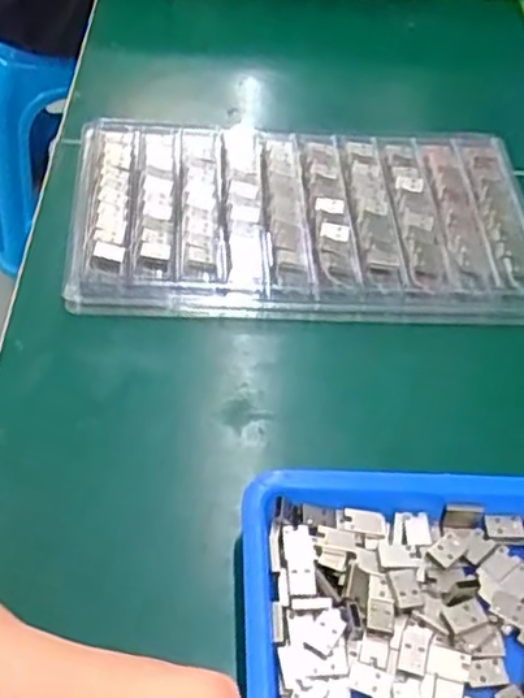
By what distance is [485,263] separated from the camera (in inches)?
19.73

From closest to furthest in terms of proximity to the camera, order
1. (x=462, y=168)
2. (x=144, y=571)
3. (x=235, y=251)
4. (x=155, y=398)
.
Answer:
(x=144, y=571) < (x=155, y=398) < (x=235, y=251) < (x=462, y=168)

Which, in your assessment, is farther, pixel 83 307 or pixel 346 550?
pixel 83 307

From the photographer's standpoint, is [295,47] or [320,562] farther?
[295,47]

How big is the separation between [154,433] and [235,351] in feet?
0.24

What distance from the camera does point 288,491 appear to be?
0.37m

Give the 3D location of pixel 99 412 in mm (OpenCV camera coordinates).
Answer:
(-89, 35, 417)

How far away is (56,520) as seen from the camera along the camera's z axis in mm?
382

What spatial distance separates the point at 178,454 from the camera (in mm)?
403

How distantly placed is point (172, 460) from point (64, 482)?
5.7cm

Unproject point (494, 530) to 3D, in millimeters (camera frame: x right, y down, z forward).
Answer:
(112, 89, 380)

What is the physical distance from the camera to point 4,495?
0.39 meters

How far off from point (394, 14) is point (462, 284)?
1.196ft

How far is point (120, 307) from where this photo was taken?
467 millimetres

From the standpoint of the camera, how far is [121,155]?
549 millimetres

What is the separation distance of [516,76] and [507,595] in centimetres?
46.5

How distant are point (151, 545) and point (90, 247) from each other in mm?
200

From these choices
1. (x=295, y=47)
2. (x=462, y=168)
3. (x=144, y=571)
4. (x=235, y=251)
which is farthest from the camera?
(x=295, y=47)

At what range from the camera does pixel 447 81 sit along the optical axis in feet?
2.31

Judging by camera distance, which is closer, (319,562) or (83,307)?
(319,562)

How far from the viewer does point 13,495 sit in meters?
0.39

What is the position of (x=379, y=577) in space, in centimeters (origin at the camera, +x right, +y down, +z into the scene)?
(5.3, 10.5, 35.4)

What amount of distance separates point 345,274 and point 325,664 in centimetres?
24.2
